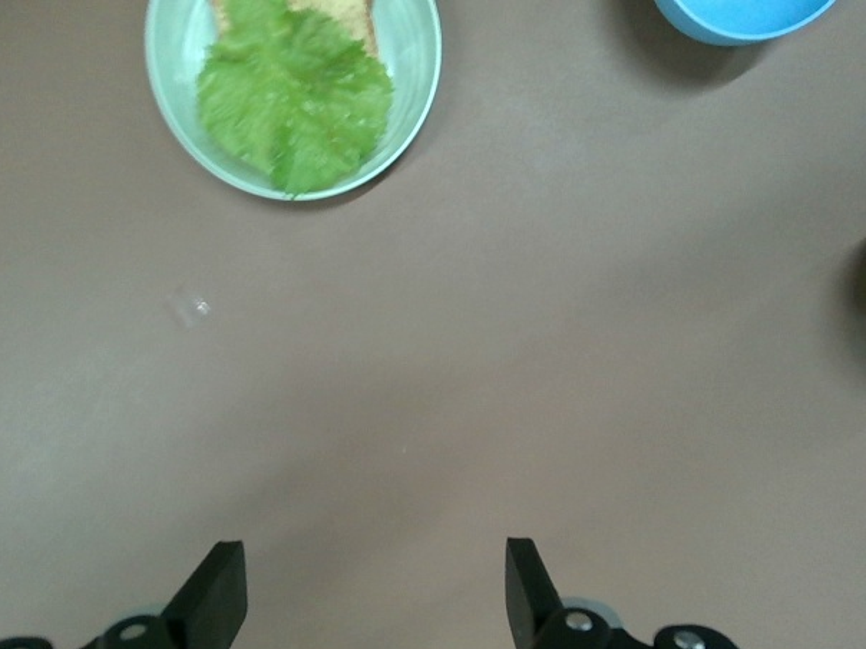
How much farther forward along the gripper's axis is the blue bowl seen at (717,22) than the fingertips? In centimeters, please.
about 23.7 cm
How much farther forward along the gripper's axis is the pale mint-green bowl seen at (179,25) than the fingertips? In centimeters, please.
about 24.1 cm
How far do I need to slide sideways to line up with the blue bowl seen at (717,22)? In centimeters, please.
right: 21.9 cm
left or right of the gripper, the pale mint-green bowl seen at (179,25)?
left
